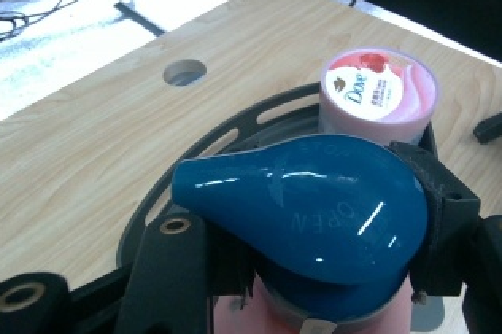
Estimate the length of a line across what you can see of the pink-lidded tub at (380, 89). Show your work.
Real size ~ 8.8 cm
Opposite edges: (322, 84), (434, 106)
Size in the image = sqrt((434 - 322)**2 + (106 - 84)**2) = 114 px
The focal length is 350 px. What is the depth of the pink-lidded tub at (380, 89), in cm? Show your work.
Depth = focal length * real size / size in the image = 350 * 8.8 / 114 = 27.0 cm
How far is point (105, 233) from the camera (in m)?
0.275
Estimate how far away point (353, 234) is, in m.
0.065
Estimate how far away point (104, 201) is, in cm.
29.3
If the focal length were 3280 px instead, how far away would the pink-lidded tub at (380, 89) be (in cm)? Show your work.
Depth = focal length * real size / size in the image = 3280 * 8.8 / 114 = 253.2 cm
